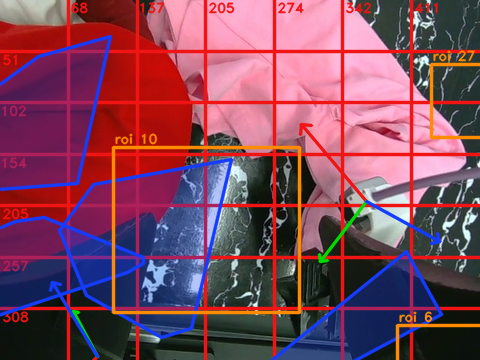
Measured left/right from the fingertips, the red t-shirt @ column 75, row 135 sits 11.3 cm to the left.
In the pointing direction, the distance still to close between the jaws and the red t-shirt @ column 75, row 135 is 7.2 cm.
